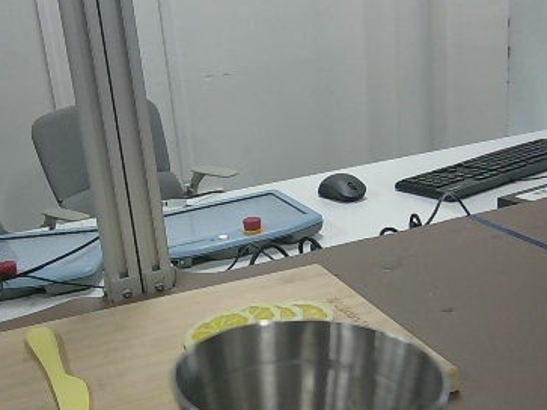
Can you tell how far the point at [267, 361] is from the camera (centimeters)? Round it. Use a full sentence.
The point at [267, 361] lies at roughly 15 cm from the camera.
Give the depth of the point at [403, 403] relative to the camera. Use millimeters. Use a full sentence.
In this image, the depth of the point at [403, 403] is roughly 137 mm.
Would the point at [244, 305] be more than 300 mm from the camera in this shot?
yes
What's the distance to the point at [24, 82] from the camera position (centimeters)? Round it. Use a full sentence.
The point at [24, 82] sits 240 cm from the camera.
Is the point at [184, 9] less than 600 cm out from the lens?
yes
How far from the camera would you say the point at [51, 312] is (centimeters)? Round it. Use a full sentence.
Relative to the camera, the point at [51, 312] sits at a depth of 66 cm.
